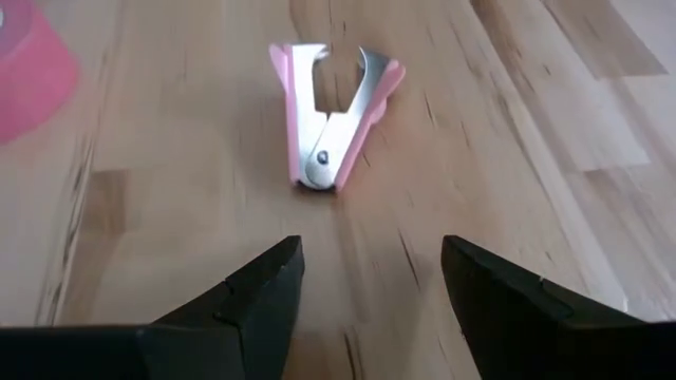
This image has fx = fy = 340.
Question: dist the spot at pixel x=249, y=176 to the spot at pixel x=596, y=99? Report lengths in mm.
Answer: 161mm

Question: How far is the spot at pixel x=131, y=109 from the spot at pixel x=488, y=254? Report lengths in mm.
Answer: 135mm

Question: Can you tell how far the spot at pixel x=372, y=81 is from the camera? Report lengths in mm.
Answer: 122mm

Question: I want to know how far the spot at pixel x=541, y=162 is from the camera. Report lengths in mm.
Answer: 138mm

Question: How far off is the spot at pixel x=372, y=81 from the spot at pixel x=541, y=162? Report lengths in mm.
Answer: 77mm

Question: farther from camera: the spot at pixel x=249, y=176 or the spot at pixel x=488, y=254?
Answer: The spot at pixel x=249, y=176

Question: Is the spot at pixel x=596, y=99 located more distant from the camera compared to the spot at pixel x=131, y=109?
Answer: Yes

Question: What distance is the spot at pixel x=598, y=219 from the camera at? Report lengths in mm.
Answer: 128mm

